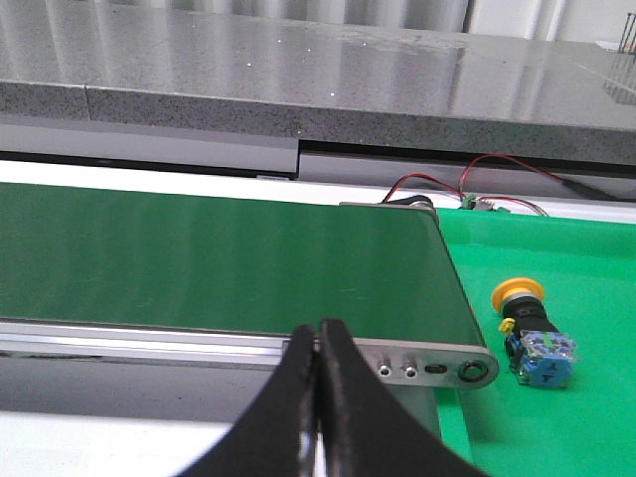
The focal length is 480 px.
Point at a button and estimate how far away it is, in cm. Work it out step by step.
Pixel: (531, 331)
Endpoints: (521, 277), (550, 387)
Size in the image = sqrt((550 - 521)**2 + (387 - 277)**2) = 114 px
Actual size ~ 8.1 cm
Distance from the camera = focal length * actual size / size in the image = 480 * 8.1 / 114 = 34.1 cm
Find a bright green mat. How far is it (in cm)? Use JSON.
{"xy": [577, 418], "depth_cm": 29.7}
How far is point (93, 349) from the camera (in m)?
0.255
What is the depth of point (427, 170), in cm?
54.6
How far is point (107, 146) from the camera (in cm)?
54.1
